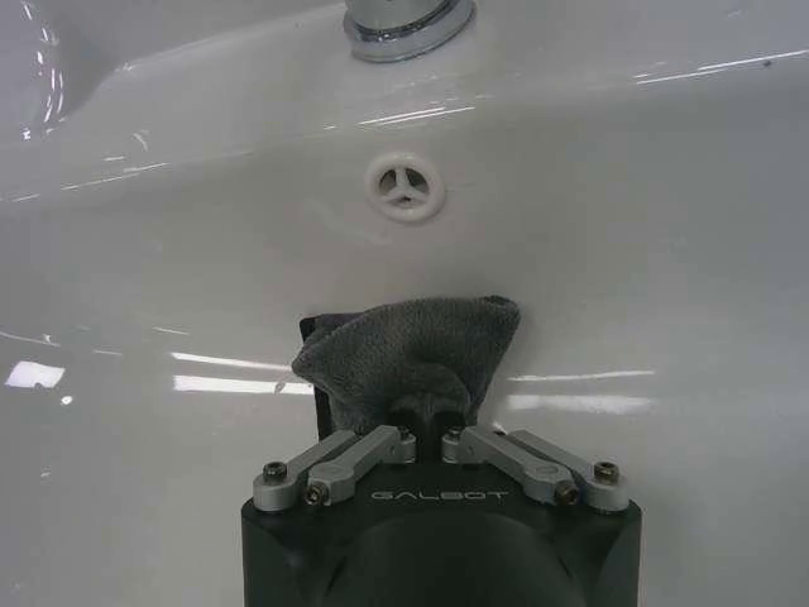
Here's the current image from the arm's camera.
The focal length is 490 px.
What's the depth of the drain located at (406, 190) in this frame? Approx. 157 mm
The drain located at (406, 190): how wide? Approx. 26 mm
